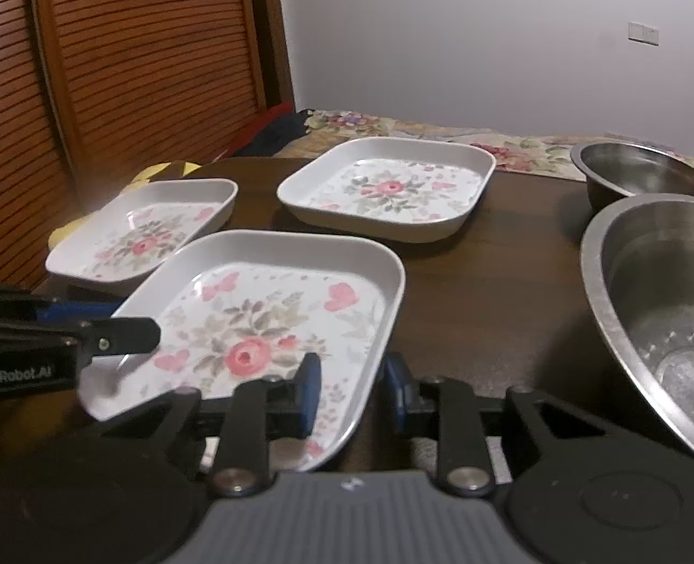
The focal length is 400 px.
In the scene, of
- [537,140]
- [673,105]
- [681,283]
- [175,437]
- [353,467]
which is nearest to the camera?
[175,437]

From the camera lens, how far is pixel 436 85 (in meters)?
1.939

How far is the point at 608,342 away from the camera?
9.8 centimetres

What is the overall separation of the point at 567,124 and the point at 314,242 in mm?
2096

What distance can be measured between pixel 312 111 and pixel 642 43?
1697 mm

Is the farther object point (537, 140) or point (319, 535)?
point (537, 140)

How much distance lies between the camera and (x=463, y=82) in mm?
1866

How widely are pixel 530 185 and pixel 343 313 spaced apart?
21.5 cm

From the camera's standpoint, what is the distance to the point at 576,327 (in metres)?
0.178

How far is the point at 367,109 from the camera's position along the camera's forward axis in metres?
2.187

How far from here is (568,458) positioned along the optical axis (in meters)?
0.057

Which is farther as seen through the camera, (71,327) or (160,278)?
(160,278)

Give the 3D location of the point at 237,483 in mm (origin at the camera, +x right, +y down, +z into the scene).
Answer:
(-18, 33, 57)

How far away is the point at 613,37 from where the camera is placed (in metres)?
1.358

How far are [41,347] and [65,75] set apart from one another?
0.815 meters

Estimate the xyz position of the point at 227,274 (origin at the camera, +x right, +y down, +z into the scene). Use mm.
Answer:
(-74, -4, 238)

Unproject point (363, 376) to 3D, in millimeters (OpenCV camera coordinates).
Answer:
(6, 37, 153)

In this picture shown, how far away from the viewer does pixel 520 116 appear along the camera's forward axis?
72.63 inches

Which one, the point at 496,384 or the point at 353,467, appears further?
the point at 496,384

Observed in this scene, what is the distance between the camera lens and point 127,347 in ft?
0.556

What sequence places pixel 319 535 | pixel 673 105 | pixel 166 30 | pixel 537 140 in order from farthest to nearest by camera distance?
pixel 673 105, pixel 537 140, pixel 166 30, pixel 319 535

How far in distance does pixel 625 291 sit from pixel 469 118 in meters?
2.096

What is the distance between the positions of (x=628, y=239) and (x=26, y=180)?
3.082ft
